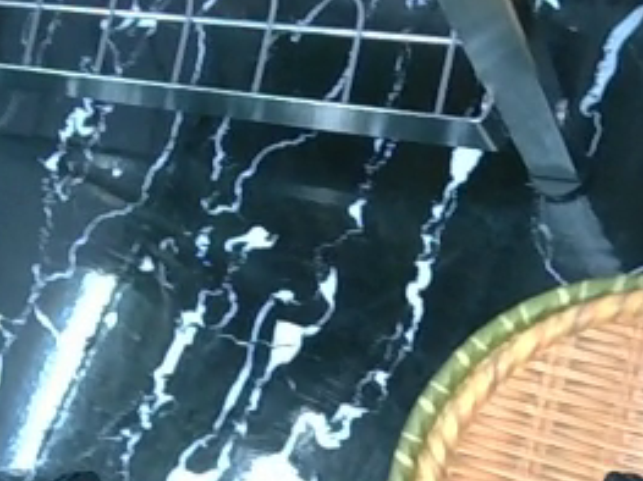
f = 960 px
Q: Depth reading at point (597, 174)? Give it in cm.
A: 37.3 cm
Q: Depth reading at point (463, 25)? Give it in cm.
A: 26.0 cm
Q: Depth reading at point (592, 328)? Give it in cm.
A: 33.1 cm
